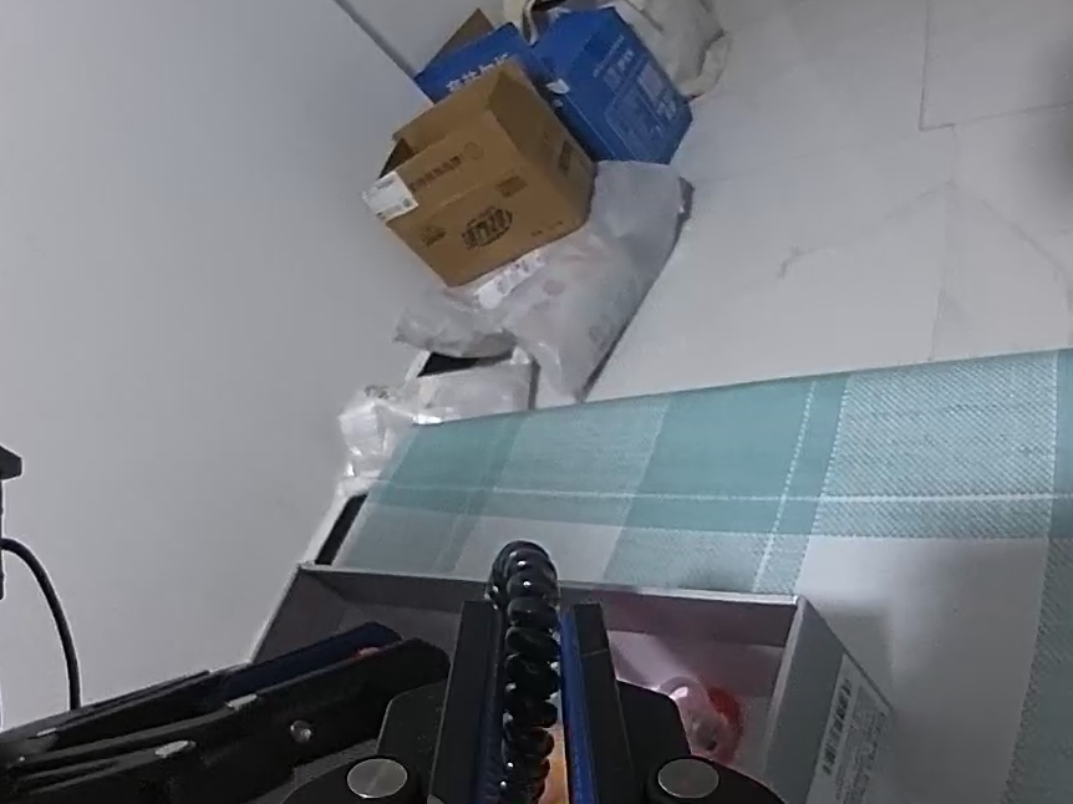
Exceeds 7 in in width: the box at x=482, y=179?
yes
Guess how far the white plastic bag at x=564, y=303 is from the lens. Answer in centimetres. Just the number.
101.2
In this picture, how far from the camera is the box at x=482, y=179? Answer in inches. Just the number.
40.4
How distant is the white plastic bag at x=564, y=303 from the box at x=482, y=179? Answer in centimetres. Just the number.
21.1
